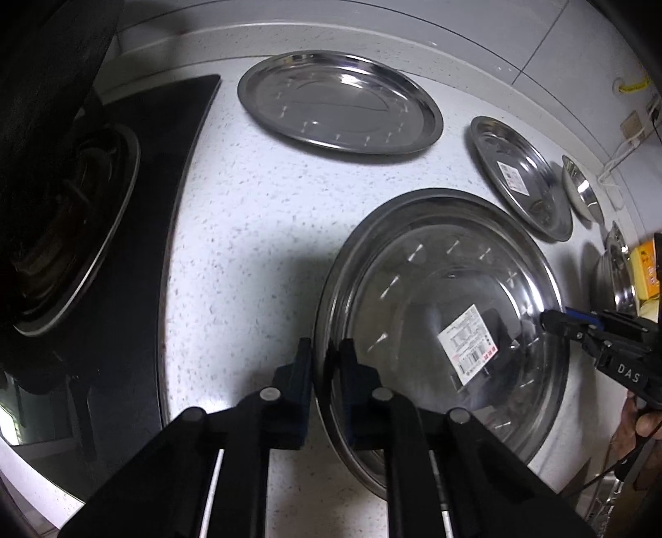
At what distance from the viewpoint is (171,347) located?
0.433 feet

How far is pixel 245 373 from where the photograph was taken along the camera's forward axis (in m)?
0.135

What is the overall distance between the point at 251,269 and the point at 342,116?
0.176m

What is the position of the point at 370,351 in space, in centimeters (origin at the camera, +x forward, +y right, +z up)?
(13.1, 2.3, -3.9)

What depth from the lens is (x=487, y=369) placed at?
0.141 meters

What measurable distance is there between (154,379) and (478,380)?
8.19 inches

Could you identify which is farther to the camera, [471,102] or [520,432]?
[471,102]

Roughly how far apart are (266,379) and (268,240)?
0.087 meters

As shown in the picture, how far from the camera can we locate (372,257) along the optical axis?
14.0cm

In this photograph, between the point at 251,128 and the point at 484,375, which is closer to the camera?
the point at 484,375

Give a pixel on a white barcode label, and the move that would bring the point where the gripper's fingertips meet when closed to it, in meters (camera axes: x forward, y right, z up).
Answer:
[468, 344], offset (0.013, 0.091, -0.008)

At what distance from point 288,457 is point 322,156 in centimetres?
21.7

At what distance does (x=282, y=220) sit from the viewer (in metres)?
0.169

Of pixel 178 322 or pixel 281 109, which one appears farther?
pixel 281 109

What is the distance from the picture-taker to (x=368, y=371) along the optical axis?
0.093 metres

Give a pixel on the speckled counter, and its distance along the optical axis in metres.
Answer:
(248, 232), 0.162 metres

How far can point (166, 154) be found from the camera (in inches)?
6.59

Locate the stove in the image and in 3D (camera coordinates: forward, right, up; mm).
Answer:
(124, 215), at (149, -161, 50)

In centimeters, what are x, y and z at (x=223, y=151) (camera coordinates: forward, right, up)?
(18.1, -8.8, 10.7)

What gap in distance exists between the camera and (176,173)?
0.536 ft
